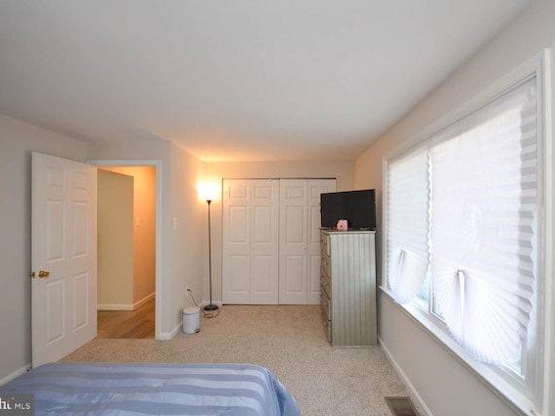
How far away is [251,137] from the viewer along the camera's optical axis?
3064mm

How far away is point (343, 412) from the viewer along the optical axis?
2015 millimetres

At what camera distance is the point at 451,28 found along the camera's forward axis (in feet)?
4.09

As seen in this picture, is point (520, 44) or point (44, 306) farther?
point (44, 306)

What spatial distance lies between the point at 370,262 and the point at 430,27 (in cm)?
239

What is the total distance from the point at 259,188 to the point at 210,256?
1.46m

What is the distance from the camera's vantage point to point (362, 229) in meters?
3.31

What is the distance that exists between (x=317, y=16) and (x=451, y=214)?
1.40 meters

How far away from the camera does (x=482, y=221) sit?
139cm

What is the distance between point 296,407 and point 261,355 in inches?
48.1

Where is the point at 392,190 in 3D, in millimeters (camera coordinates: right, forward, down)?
(1236, 2790, -190)

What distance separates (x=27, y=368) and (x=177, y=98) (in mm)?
2920

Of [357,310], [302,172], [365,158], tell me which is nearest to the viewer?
[357,310]

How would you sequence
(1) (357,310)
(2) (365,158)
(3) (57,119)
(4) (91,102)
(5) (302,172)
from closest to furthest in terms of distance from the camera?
(4) (91,102), (3) (57,119), (1) (357,310), (2) (365,158), (5) (302,172)

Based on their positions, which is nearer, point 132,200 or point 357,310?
point 357,310

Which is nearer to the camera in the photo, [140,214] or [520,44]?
[520,44]

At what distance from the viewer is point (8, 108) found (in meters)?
2.22

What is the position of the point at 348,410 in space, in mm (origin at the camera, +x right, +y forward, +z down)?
(560, 2030, 1584)

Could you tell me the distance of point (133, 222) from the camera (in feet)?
14.3

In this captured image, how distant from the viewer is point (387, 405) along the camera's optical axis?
2.08 meters

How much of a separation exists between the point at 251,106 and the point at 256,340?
105 inches

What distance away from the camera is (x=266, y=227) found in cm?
448

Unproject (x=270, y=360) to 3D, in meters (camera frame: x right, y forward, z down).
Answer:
(-0.07, 2.74, 1.60)
